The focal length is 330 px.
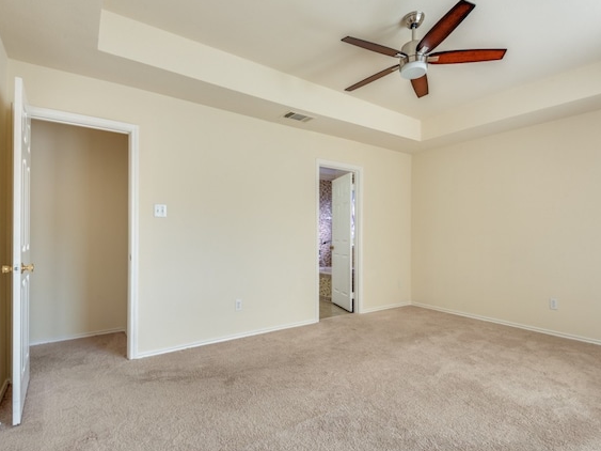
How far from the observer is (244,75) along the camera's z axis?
304cm

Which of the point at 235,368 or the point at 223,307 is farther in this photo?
the point at 223,307

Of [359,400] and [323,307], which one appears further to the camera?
[323,307]

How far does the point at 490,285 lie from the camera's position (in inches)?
166

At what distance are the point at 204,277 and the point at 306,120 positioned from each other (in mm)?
2042

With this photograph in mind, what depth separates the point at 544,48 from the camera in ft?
9.15

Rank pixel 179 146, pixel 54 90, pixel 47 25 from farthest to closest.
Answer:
pixel 179 146
pixel 54 90
pixel 47 25

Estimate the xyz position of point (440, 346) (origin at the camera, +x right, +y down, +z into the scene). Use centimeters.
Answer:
(140, 122, 324)

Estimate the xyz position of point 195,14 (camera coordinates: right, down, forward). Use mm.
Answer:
(-752, -1516, 2425)

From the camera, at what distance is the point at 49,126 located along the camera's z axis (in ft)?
11.3

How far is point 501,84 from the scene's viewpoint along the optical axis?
3.46 m

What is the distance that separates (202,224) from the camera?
10.9 ft

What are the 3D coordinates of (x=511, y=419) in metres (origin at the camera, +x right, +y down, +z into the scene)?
(1.28, 1.18, 1.94)

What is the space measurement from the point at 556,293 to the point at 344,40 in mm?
3563

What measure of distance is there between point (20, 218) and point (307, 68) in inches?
101

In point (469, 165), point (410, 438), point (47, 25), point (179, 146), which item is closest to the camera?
point (410, 438)

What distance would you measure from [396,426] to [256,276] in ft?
7.15

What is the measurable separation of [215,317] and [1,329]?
1637mm

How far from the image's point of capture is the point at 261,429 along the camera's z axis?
1852 millimetres

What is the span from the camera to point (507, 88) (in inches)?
139

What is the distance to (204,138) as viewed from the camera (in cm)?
336

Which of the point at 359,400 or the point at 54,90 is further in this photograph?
the point at 54,90

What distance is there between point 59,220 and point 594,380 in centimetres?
507
